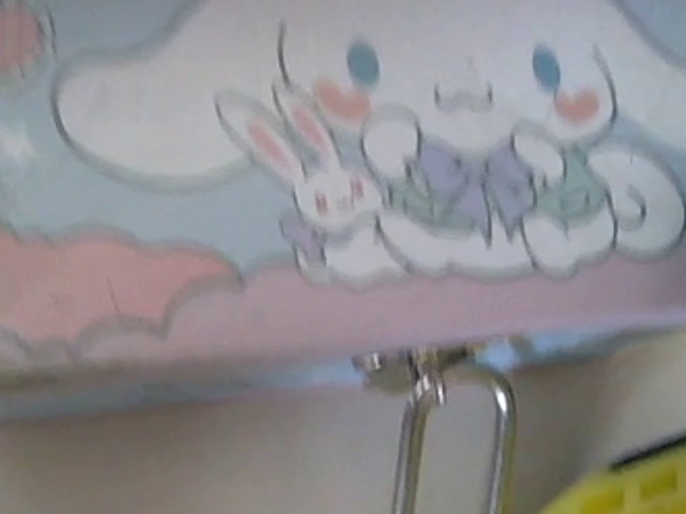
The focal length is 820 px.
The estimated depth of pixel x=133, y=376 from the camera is 11.1 centimetres.
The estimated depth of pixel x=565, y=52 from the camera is 14.9 centimetres.
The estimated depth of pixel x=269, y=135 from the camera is 12.3 centimetres.
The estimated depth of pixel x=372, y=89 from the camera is 13.2 centimetres.
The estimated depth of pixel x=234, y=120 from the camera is 12.2 centimetres.
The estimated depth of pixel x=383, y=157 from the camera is 12.9 centimetres.
